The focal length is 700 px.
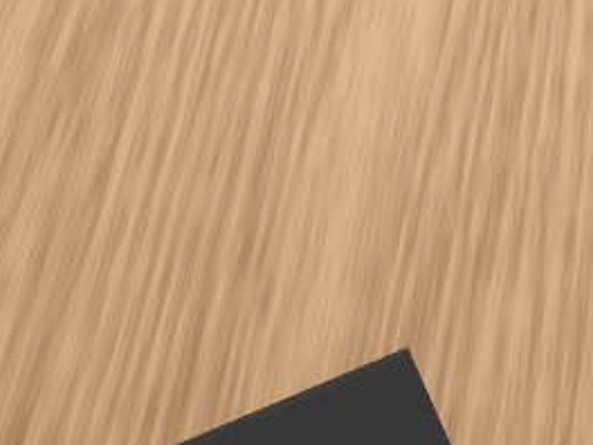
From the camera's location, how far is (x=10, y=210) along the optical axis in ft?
0.492

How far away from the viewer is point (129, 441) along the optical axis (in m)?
0.136

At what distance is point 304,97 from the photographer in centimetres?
16.1

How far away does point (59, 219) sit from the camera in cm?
15.0

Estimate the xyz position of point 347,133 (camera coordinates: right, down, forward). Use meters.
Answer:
(0.012, -0.020, 0.159)

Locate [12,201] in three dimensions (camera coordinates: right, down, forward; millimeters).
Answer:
(-59, -4, 151)

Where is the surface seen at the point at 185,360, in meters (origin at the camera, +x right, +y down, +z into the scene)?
(-0.022, 0.028, 0.142)

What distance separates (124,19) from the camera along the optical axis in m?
0.165

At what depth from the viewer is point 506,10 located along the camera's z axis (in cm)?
17.1

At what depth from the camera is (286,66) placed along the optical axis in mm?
164

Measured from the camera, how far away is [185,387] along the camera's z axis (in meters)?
0.140

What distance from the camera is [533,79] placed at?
6.53 inches
